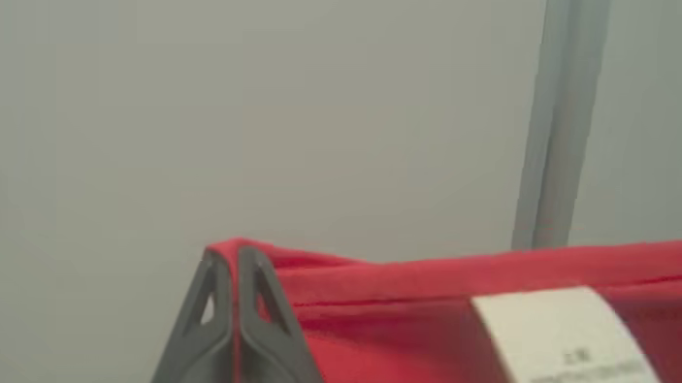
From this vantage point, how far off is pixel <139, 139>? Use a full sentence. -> From the viewpoint of this photo, pixel <139, 139> is 37.5 cm away.
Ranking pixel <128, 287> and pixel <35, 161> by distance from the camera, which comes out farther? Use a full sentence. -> Measured from the camera, the farther of pixel <128, 287> and pixel <35, 161> is pixel <128, 287>.
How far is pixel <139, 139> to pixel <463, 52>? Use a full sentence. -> distance from pixel <139, 139> to pixel <463, 52> is roughly 29.0 cm
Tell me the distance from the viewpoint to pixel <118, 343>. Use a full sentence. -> Pixel <118, 343> is at a depth of 40.1 cm.
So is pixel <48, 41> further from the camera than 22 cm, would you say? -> Yep.
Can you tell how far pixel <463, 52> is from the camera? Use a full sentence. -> From where the picture was taken, pixel <463, 52> is about 44.9 cm away.
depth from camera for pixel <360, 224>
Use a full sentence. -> Pixel <360, 224> has a depth from the camera of 45.2 cm.
